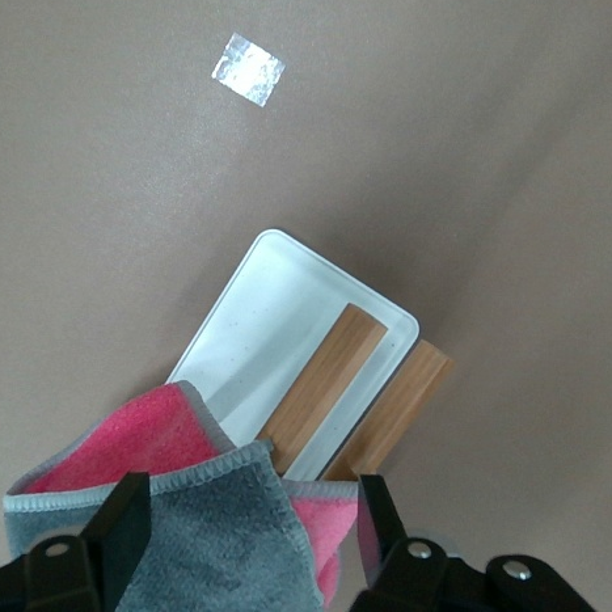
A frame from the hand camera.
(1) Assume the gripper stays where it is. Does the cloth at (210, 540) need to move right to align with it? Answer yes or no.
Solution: yes
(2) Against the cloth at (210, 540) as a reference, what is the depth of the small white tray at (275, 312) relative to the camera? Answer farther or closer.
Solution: farther
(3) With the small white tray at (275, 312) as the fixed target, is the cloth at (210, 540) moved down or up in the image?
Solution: up
